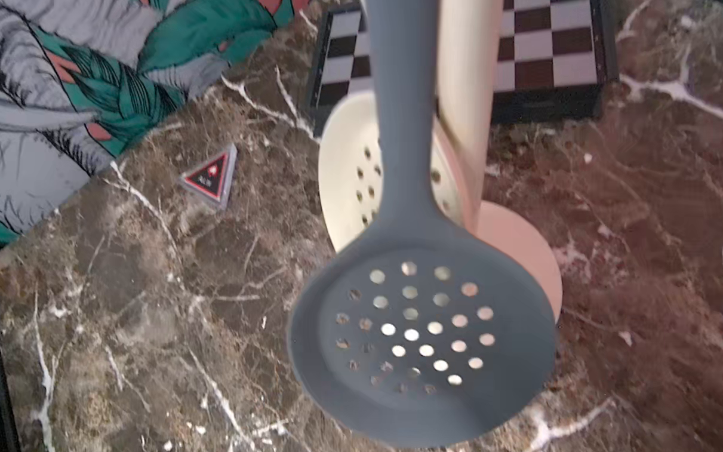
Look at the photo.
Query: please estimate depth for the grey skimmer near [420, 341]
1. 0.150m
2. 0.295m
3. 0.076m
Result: 1. 0.150m
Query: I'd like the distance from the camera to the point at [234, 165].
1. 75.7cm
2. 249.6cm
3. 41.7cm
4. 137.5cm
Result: 3. 41.7cm
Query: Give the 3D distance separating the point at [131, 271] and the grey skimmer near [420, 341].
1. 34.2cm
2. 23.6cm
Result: 1. 34.2cm
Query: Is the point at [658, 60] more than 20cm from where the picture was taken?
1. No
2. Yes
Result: 2. Yes
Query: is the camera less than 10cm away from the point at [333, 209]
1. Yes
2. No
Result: 2. No
